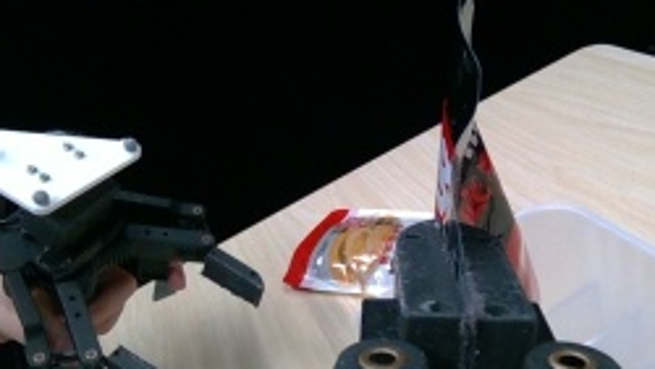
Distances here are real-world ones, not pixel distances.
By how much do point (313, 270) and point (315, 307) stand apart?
1.26 inches

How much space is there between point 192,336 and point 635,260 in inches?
13.15

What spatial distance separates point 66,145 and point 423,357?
0.27 metres

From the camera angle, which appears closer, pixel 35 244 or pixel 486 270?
pixel 486 270

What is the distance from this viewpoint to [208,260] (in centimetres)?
35.0

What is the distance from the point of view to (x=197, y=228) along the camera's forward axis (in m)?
0.36

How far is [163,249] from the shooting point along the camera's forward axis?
1.135ft

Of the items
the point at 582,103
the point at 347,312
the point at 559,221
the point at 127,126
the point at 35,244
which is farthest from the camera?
the point at 127,126

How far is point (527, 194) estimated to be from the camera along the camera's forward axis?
1.445 feet

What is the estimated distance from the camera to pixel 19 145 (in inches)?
11.40

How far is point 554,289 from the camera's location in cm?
29.3

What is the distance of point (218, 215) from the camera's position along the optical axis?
1.14 m

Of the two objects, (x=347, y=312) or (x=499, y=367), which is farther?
(x=347, y=312)

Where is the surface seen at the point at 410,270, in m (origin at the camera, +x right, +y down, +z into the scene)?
(0.013, 0.014, 0.088)

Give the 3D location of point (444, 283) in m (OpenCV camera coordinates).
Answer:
(0.018, 0.015, 0.084)

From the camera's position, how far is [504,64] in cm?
120.7

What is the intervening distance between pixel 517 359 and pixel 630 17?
1416mm

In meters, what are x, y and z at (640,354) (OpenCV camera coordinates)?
(0.149, 0.081, 0.252)

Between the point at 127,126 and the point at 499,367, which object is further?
the point at 127,126

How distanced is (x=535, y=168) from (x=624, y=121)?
0.298 feet

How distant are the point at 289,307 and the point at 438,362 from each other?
0.37 m

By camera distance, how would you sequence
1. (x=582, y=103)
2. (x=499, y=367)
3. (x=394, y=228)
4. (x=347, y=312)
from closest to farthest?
1. (x=499, y=367)
2. (x=347, y=312)
3. (x=394, y=228)
4. (x=582, y=103)

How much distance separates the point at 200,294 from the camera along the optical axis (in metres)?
0.50
